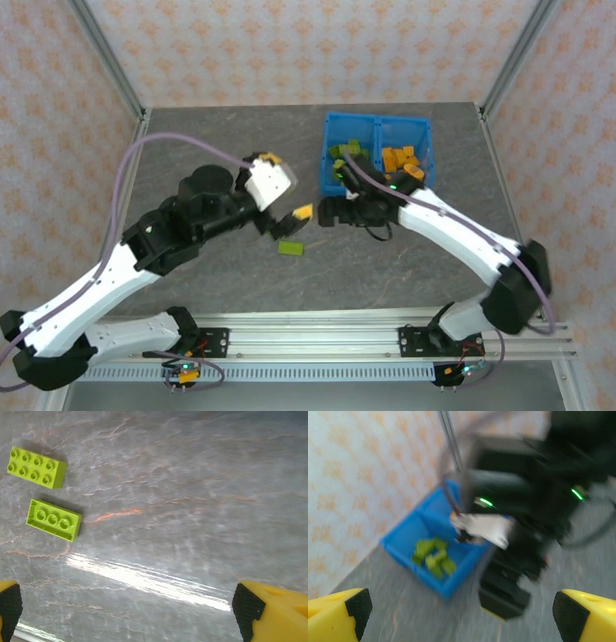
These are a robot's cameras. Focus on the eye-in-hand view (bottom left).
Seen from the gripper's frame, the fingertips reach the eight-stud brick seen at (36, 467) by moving 10.0 centimetres to the left, 0.1 centimetres up and 17.5 centimetres forward.
